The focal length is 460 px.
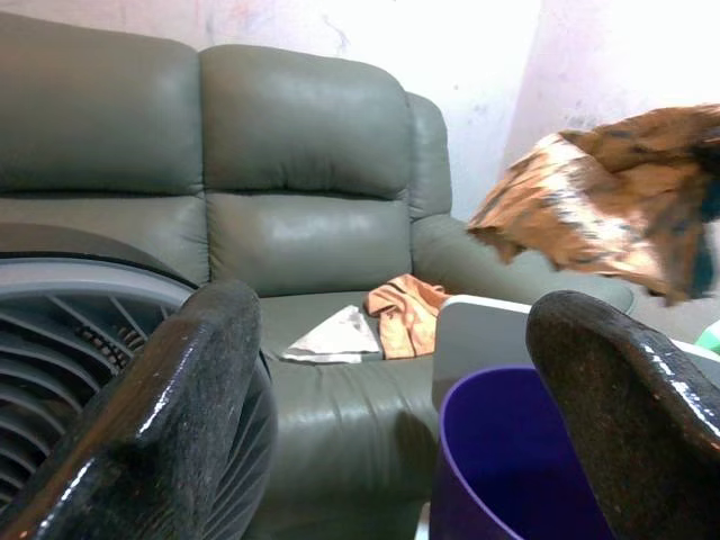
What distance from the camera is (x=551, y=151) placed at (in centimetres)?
27.9

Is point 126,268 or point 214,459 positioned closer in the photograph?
point 214,459

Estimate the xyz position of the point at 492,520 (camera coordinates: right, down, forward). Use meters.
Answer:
(0.106, 0.208, 0.378)

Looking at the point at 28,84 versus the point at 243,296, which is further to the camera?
the point at 28,84

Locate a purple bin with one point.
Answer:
(507,461)

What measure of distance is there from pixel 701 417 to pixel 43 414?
24.8 cm

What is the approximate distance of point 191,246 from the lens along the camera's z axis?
1.026m

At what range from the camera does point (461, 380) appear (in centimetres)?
53.3

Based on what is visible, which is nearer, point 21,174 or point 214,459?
point 214,459

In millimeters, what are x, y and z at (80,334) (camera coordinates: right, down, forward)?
(-136, 30, 215)

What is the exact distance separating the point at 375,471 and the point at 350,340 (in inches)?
10.67

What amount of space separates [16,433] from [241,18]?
1285 mm

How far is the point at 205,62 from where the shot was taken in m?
1.058

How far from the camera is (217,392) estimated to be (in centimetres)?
7.4

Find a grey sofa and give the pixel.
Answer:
[294,169]

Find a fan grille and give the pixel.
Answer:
(56,370)

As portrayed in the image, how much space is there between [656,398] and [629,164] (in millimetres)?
243

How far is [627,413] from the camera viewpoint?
69mm

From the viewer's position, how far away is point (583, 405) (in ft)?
0.265

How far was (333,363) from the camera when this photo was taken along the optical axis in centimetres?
87.1
